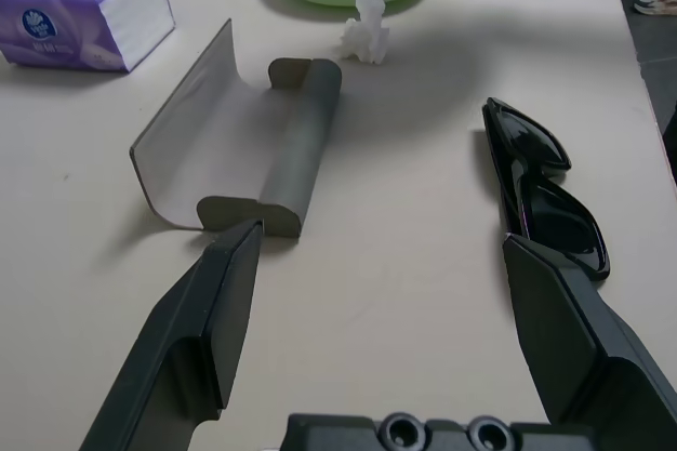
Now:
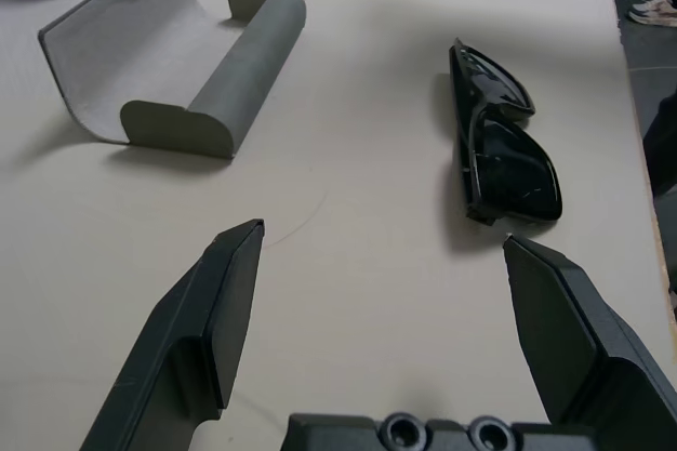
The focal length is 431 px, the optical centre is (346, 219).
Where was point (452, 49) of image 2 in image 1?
[485, 108]
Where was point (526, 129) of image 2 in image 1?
[562, 185]
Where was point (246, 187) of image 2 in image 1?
[315, 265]
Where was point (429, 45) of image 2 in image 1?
[460, 99]
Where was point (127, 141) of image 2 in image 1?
[201, 227]
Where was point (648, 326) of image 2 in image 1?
out of view
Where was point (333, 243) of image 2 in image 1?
[403, 317]
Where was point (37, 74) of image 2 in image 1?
[108, 163]
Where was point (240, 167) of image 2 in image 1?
[307, 245]
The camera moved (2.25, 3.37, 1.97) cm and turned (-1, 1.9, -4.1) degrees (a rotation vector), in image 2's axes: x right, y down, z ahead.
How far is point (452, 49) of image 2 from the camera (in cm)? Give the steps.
In image 1: (485, 108)
Lens distortion: small
Corrected for the turn = (485, 108) rotated by (1, -1.9, 4.1) degrees = (478, 111)
Disparity in y = 111 − 49 = 62 px
Pixels from centre = 111 − 219 = -108 px
Depth = (focal length × move down − pixels from centre × move ahead) / disparity = (431 × 3.37 − (-108) × 1.97) / 62 = (1452.47 − (-212.76)) / 62 = 1665.23 / 62 = 26.9 cm
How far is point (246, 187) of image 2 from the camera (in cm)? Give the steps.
In image 1: (315, 265)
Lens distortion: small
Corrected for the turn = (315, 265) rotated by (1, -1.9, 4.1) degrees = (298, 255)
Disparity in y = 255 − 187 = 68 px
Pixels from centre = 255 − 219 = 36 px
Depth = (focal length × move down − pixels from centre × move ahead) / disparity = (431 × 3.37 − 36 × 1.97) / 68 = (1452.47 − 70.92) / 68 = 1381.55 / 68 = 20.3 cm
